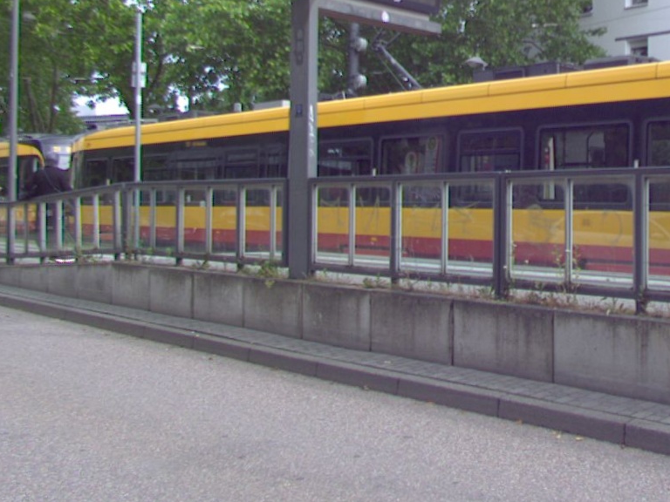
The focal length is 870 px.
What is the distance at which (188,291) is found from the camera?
9916 millimetres

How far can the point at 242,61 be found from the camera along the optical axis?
33.2m

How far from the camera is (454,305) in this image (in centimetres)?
659

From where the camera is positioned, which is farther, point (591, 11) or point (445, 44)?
point (591, 11)

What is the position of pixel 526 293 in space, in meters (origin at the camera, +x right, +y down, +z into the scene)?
(1.46, 0.32, 6.60)

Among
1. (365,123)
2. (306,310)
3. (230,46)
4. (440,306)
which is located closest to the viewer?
(440,306)

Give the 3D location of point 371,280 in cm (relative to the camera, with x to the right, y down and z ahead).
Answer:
(36, 27, 832)

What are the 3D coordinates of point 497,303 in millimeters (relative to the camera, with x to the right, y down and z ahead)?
(1161, 375, 6188)

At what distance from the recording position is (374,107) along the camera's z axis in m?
16.7

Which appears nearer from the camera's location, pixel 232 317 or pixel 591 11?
pixel 232 317

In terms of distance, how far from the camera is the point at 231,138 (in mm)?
20795

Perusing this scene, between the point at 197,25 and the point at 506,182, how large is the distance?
3165cm

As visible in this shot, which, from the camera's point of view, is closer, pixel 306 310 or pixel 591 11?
pixel 306 310

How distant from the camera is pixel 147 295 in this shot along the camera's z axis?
35.0 ft

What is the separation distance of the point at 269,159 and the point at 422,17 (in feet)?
35.0

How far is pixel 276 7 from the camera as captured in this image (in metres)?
32.2

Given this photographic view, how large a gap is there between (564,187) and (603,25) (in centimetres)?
3657

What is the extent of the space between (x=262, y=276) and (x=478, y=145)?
979 centimetres

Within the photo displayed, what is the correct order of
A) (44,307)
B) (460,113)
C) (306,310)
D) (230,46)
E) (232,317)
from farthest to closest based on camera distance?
(230,46), (460,113), (44,307), (232,317), (306,310)

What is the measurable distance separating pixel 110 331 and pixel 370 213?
737 centimetres

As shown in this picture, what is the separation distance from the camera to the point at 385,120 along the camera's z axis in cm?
1642

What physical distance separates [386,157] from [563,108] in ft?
14.5

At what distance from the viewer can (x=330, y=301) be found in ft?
25.7
